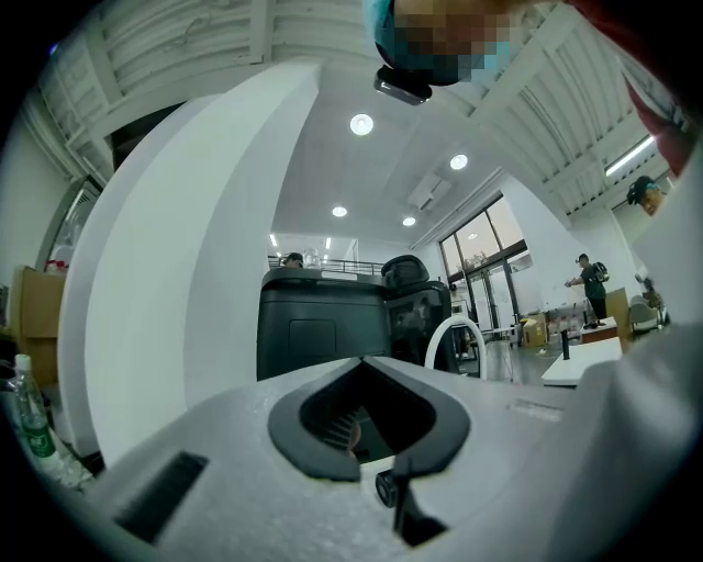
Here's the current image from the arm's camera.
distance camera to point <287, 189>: 5014 mm
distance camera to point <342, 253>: 6916 mm
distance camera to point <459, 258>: 5762 mm
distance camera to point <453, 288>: 3635 mm
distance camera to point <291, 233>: 6669 mm
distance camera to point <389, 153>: 4031 mm
